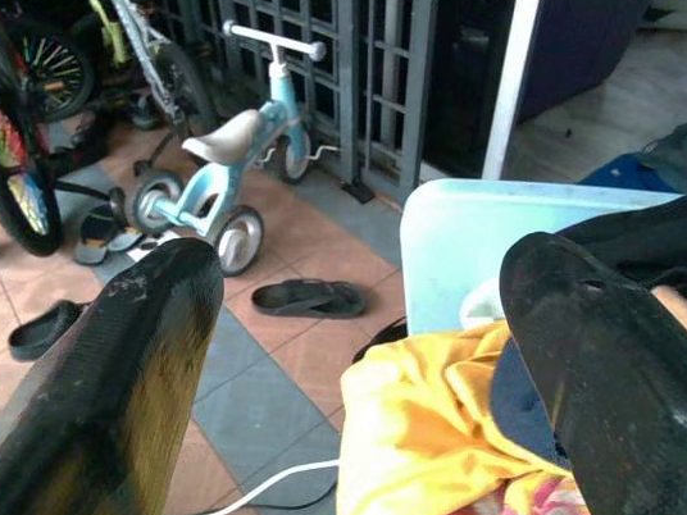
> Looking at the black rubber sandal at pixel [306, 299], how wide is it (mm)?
79 millimetres
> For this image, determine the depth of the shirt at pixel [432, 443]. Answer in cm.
24.5 centimetres
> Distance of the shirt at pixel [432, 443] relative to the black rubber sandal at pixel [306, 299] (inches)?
32.9 inches
